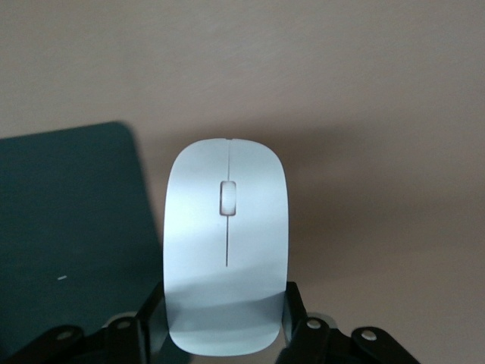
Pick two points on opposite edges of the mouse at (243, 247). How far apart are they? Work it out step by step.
Physical size: about 5.6 cm
Opposite edges: (163, 247), (288, 247)
Size in the image = 288 - 163 = 125 px
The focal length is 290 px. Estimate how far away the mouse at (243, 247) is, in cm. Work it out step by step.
Depth = focal length * physical size / size in the image = 290 * 5.6 / 125 = 13.0 cm
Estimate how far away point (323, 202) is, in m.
0.21
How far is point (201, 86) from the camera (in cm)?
18.7
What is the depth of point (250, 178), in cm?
13.4
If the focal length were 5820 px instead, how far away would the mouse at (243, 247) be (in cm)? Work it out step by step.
Depth = focal length * physical size / size in the image = 5820 * 5.6 / 125 = 260.7 cm
